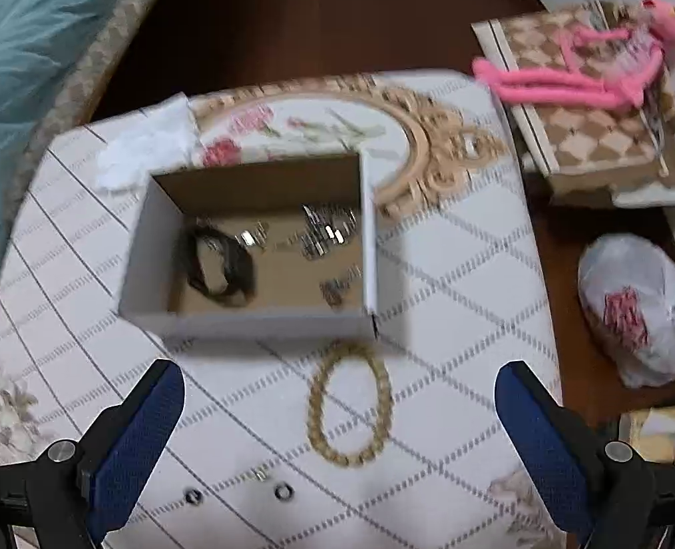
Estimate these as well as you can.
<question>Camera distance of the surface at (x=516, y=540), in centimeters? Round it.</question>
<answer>I'd estimate 23 cm.</answer>
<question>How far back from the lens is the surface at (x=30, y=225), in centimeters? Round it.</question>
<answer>Looks like 40 cm.</answer>
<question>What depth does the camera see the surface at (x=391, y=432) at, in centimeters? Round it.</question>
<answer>Its depth is about 27 cm.</answer>
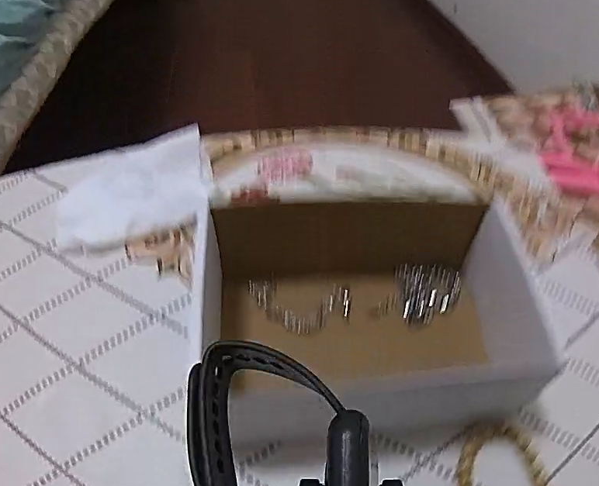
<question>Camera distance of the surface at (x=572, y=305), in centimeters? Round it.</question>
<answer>I'd estimate 32 cm.</answer>
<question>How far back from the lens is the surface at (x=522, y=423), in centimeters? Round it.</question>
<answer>Looks like 25 cm.</answer>
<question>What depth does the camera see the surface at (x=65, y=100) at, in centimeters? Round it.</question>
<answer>Its depth is about 136 cm.</answer>
